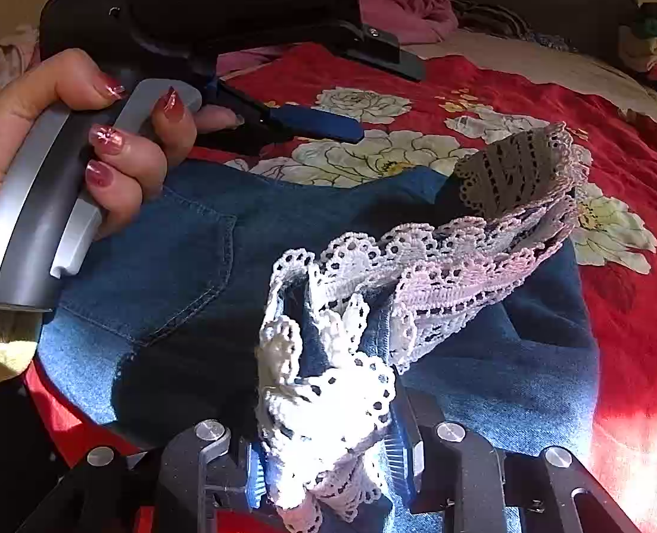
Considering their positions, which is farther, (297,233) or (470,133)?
(470,133)

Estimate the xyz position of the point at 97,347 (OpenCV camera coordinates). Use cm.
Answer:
(-12.0, 4.2, 16.0)

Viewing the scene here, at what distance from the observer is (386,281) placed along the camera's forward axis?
116mm

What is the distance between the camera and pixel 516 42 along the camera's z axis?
1.189 m

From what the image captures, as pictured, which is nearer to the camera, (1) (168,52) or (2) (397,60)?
(1) (168,52)

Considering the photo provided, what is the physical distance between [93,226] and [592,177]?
0.394m

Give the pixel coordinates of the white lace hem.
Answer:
(331, 386)

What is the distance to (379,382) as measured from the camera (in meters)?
0.093

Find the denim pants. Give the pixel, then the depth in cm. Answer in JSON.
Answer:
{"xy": [188, 262], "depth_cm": 19.8}

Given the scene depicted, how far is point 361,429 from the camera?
0.087 metres

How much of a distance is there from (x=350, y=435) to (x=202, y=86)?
13.9 centimetres

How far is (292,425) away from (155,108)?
11.8 centimetres

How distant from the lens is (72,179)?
0.103m

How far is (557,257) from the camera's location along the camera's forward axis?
18.2 cm

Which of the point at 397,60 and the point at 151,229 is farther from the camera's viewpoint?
the point at 151,229

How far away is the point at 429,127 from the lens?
33.9cm

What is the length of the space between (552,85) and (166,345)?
715 millimetres

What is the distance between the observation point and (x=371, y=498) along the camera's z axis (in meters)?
0.096

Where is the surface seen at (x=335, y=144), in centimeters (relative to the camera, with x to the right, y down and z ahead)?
(0.6, -11.1, 32.0)
